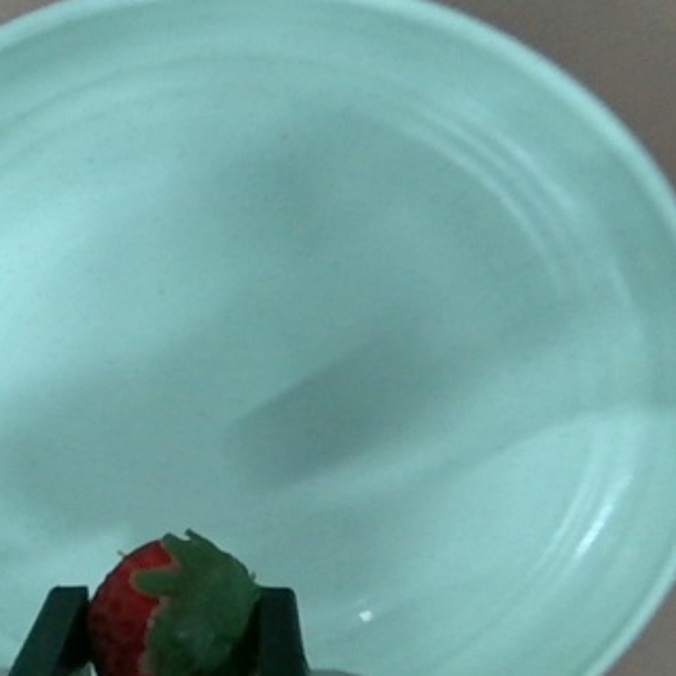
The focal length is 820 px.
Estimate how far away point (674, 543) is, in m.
0.18
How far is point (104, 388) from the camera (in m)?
0.18
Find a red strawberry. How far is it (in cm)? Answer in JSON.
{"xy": [168, 613], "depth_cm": 13.9}
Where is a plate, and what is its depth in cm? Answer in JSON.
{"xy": [278, 263], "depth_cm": 17.3}
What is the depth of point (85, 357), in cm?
17.8
